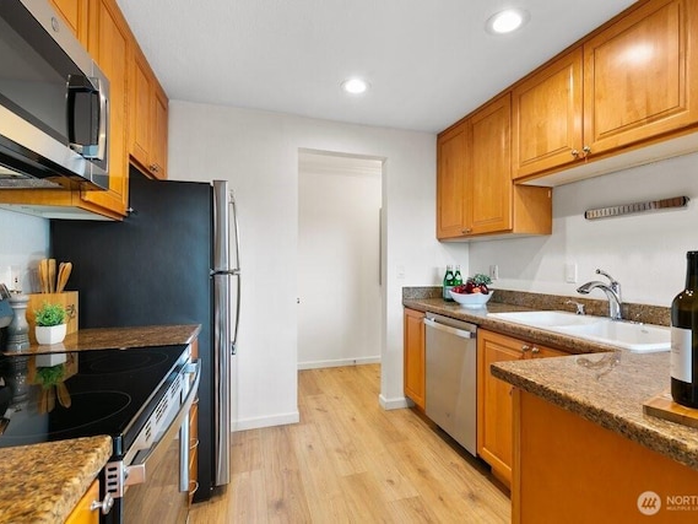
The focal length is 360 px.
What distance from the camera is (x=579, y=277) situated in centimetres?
211

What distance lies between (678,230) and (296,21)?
204 centimetres

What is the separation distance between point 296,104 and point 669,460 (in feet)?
8.67

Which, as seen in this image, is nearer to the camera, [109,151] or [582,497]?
[582,497]

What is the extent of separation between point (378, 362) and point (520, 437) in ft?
11.3

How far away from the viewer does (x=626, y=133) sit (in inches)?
59.9

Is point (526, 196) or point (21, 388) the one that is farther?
point (526, 196)

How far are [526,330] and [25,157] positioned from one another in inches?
75.1

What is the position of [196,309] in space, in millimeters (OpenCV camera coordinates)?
(-778, 245, 1876)

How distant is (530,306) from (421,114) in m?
1.63

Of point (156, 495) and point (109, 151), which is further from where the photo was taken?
point (109, 151)

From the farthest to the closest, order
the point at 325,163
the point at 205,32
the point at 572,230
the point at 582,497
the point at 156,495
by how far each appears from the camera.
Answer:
the point at 325,163, the point at 572,230, the point at 205,32, the point at 156,495, the point at 582,497

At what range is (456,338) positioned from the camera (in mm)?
2222

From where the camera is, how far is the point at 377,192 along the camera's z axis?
437cm

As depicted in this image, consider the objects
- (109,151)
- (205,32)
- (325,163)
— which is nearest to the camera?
(109,151)

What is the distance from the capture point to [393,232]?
3.01 metres

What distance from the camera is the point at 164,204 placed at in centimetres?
186

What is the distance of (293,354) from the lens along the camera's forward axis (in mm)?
2760

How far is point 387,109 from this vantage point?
2631 millimetres

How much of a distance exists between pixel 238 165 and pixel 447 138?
66.7 inches

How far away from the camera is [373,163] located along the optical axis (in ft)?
13.5

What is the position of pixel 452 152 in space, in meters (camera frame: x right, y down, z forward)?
(0.85, -0.90, 2.91)

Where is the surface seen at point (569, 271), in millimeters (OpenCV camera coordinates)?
(1386, 61, 2174)
